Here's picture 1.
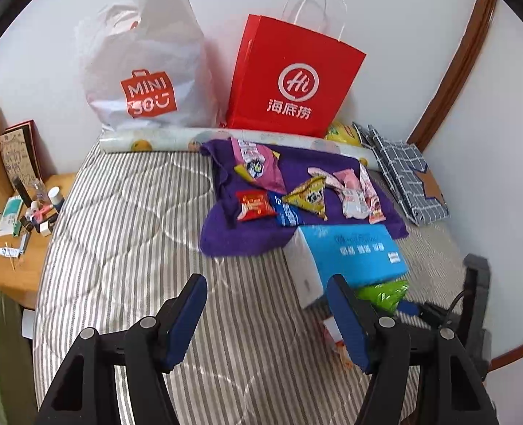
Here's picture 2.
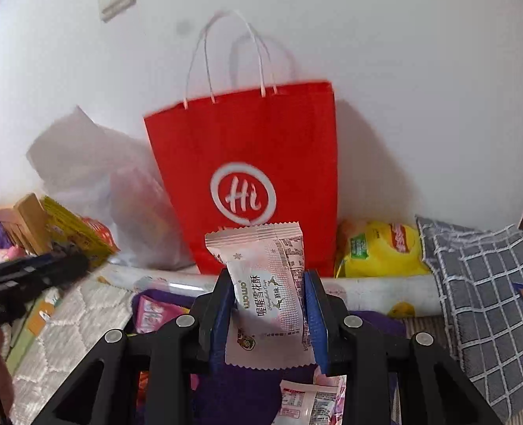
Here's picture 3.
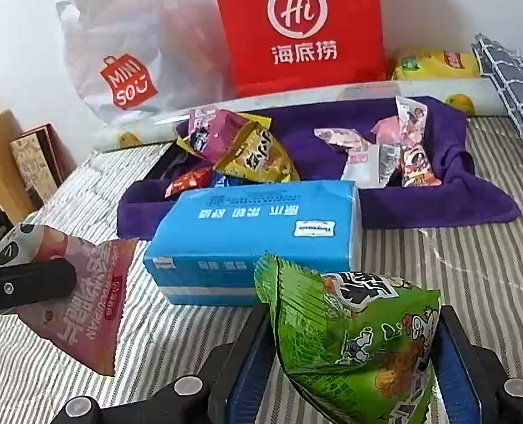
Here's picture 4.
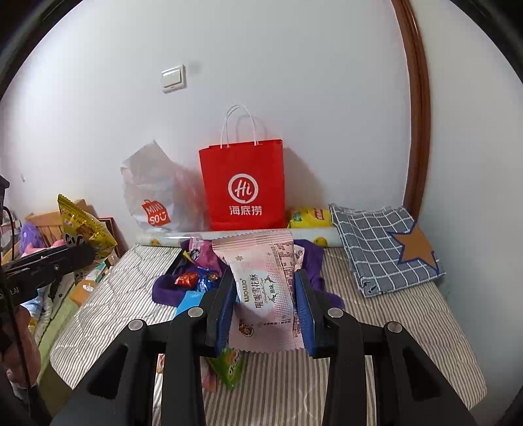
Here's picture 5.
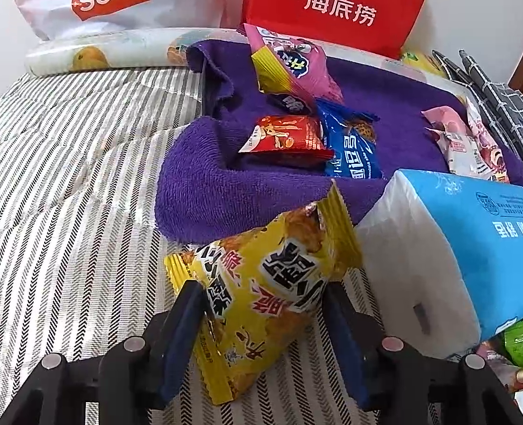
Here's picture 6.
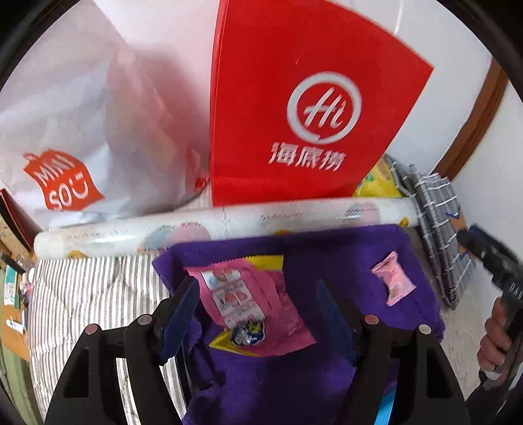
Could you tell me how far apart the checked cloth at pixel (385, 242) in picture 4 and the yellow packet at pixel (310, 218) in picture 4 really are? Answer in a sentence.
Taking depth into account, the checked cloth at pixel (385, 242) in picture 4 and the yellow packet at pixel (310, 218) in picture 4 are 23.6 centimeters apart.
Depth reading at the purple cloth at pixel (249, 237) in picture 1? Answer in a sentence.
The picture puts the purple cloth at pixel (249, 237) in picture 1 at a depth of 26.0 centimeters.
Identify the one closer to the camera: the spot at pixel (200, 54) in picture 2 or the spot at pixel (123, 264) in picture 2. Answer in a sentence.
In the depth comparison of the spot at pixel (200, 54) in picture 2 and the spot at pixel (123, 264) in picture 2, the closer one is the spot at pixel (200, 54) in picture 2.
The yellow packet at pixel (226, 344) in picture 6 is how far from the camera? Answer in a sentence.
The distance from the camera to the yellow packet at pixel (226, 344) in picture 6 is 12.8 centimeters.
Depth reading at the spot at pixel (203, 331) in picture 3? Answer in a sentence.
The z-distance from the camera to the spot at pixel (203, 331) in picture 3 is 27.9 centimeters.
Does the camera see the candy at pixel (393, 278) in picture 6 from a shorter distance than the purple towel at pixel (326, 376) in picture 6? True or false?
false
